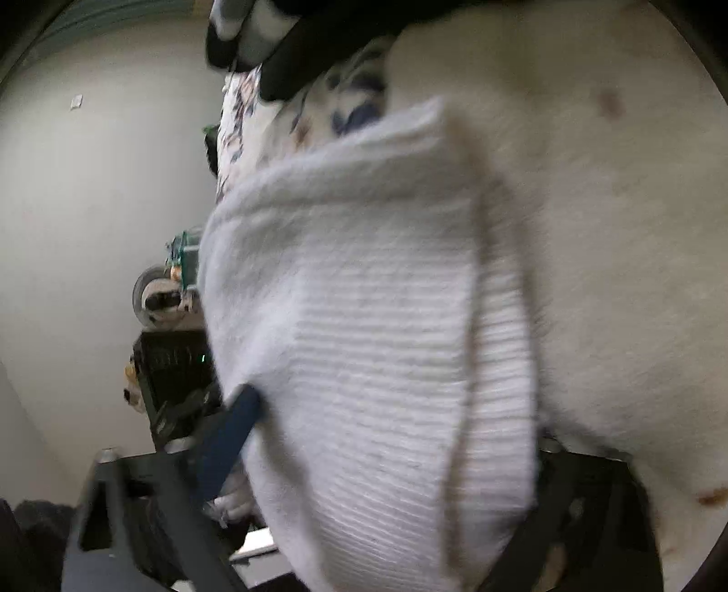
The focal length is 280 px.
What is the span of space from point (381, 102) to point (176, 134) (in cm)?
195.4

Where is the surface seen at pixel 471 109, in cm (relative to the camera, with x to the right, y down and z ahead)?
(4.0, -7.3, 8.0)

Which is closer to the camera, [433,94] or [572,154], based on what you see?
[572,154]

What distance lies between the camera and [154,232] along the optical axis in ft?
4.68

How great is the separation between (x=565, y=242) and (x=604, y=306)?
0.02 metres

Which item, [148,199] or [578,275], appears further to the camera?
[148,199]

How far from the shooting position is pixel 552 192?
0.228 ft

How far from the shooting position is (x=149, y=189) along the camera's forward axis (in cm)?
130.3

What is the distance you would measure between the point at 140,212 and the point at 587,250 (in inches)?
79.76

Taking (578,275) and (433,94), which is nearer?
(578,275)

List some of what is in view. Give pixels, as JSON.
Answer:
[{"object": "white sock", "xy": [364, 342]}, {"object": "pale wall", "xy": [91, 182]}]

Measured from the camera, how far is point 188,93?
3.866ft

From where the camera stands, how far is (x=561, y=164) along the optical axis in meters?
0.06

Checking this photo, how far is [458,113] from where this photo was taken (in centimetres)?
8.3

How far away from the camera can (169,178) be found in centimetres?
137.1

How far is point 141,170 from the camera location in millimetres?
1213

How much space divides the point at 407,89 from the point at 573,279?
0.347 ft

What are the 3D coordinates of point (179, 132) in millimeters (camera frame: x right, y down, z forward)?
(-1180, -1127, 1278)
